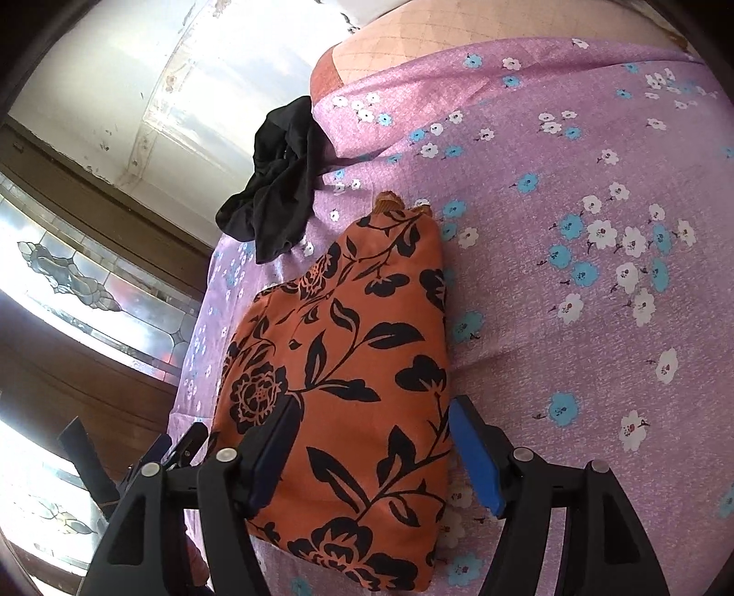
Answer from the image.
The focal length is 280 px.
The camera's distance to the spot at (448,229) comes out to 220 millimetres.
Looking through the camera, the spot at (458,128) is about 261 millimetres away.
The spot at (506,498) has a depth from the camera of 60 millimetres.
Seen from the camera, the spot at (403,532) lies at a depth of 108 millimetres.
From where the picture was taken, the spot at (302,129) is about 408 millimetres away.
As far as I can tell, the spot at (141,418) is 664 millimetres from the camera.
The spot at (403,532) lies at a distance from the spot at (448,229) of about 217 millimetres.
